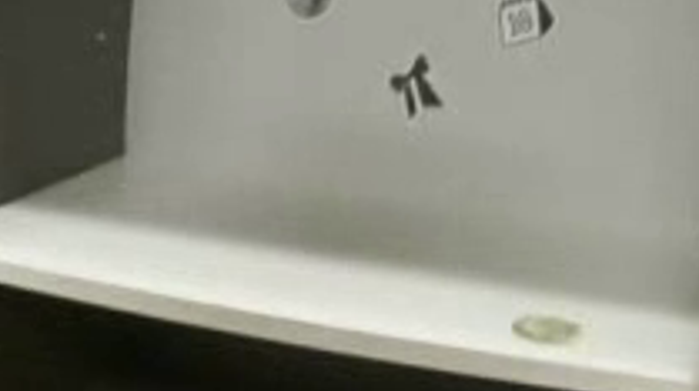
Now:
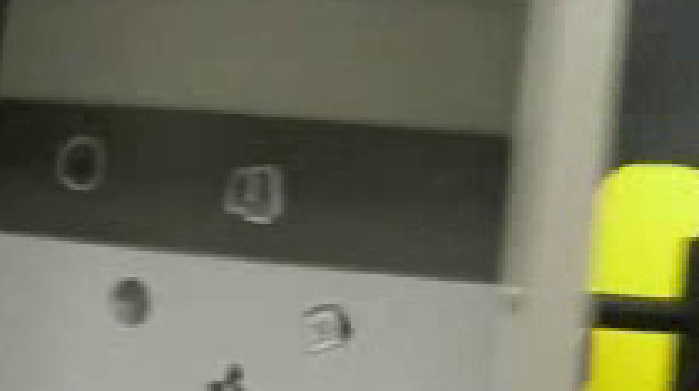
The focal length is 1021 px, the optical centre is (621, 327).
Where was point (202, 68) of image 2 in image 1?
out of view
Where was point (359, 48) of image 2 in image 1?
out of view
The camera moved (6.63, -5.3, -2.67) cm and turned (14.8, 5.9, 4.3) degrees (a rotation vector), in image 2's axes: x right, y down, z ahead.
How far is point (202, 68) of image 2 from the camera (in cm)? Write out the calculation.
Match in image 1: out of view, so can't triangulate
Depth by eye ≈ 65.4 cm
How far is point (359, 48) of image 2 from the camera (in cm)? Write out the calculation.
Match in image 1: out of view, so can't triangulate
Depth by eye ≈ 66.3 cm
